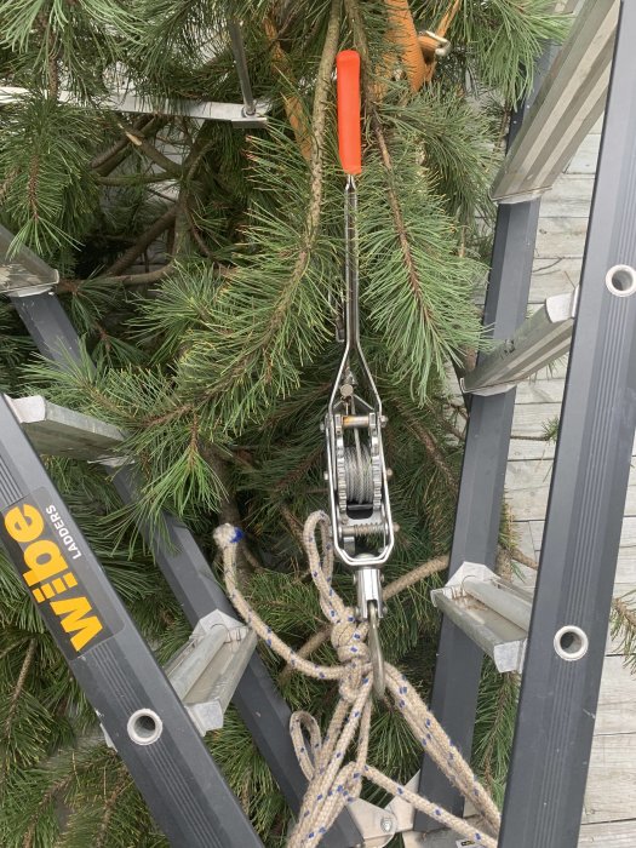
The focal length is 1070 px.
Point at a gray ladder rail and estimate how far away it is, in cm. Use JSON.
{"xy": [482, 497], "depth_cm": 138.5}
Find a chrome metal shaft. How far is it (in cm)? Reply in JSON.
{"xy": [351, 264], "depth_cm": 115.7}
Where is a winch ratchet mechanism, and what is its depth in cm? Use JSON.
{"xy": [359, 404], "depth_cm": 129.1}
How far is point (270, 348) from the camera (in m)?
1.161
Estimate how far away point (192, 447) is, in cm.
122.9
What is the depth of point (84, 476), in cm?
142.3
